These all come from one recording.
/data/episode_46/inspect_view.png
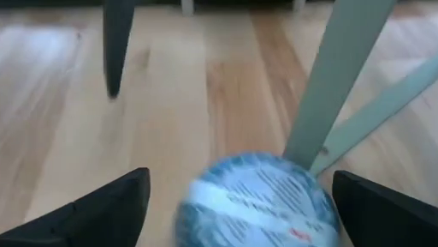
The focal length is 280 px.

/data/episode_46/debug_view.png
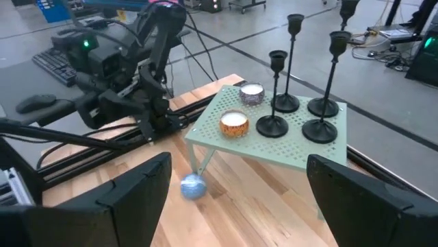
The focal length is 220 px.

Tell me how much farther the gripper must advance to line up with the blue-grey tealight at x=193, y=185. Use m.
0.347 m.

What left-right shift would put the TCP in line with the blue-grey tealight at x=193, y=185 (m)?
Left: 0.074 m.

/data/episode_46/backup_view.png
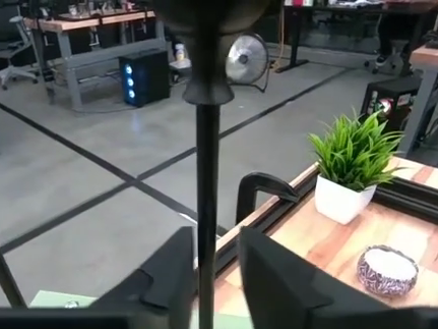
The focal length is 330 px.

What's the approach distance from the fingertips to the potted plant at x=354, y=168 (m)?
0.343 m.

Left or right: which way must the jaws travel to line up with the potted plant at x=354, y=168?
Right.

